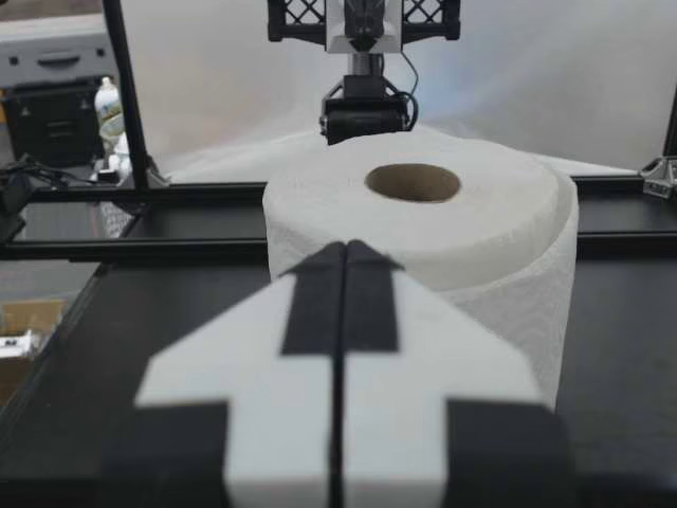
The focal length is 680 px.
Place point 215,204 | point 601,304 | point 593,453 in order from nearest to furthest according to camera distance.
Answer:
point 593,453, point 601,304, point 215,204

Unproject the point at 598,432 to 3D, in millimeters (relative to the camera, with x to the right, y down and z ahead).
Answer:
(211, 136, 541)

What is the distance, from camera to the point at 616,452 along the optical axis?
52.1 cm

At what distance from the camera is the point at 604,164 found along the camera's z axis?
111.5 centimetres

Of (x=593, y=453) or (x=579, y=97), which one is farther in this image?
(x=579, y=97)

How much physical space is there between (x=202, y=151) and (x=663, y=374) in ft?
2.502

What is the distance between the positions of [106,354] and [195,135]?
0.520m

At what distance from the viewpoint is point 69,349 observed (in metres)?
0.662

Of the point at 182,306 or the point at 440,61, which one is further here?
the point at 440,61

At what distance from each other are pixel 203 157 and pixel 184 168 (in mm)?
36

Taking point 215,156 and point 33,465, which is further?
point 215,156

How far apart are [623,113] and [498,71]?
0.212 meters

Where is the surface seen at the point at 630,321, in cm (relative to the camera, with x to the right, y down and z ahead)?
(30.0, 5.8, 68.3)

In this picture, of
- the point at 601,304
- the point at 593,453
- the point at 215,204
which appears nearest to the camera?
the point at 593,453

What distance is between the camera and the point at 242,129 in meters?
1.087

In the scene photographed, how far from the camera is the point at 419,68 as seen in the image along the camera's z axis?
3.470ft

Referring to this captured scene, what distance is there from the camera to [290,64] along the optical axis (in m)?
1.037

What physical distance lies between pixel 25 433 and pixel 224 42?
662 mm

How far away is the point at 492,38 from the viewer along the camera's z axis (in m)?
1.031

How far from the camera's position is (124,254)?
2.740 feet

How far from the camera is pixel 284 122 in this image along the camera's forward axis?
3.565 feet

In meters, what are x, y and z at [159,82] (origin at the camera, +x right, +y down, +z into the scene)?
(-0.269, -0.278, 1.029)

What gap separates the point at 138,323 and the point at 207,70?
487 millimetres
